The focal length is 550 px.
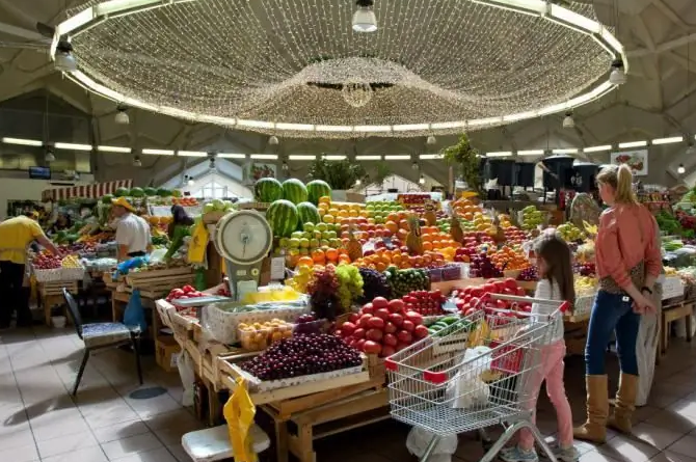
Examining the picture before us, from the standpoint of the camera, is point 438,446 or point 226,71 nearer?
point 438,446

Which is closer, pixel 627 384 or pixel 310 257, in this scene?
pixel 627 384

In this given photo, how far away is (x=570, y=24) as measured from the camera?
14.6 feet

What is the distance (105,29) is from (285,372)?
14.4 ft

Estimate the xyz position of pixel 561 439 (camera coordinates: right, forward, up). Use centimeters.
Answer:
(121, 314, -119)

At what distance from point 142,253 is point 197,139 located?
18072mm

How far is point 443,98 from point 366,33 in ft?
5.70

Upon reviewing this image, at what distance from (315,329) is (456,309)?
1250mm

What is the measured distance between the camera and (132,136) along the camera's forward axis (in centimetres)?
2225

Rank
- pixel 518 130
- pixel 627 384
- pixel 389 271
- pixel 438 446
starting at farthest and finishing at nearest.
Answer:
pixel 518 130 > pixel 389 271 > pixel 627 384 > pixel 438 446

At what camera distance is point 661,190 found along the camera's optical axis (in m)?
10.9

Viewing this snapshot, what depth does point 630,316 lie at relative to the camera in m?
3.44

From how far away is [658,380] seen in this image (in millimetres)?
4703

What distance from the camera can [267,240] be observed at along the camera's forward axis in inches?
146

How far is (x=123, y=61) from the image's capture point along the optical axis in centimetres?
745

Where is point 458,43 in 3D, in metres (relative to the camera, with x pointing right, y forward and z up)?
(1.48, 7.38, 2.51)

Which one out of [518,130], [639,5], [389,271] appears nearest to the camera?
[389,271]

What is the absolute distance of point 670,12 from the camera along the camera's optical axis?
14686 millimetres

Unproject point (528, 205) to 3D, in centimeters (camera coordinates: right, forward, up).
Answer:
(267, 819, 38)

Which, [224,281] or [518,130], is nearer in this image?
[224,281]

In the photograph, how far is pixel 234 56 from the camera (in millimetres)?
6126

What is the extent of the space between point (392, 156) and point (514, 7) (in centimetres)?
2242

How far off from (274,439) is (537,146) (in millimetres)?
22527
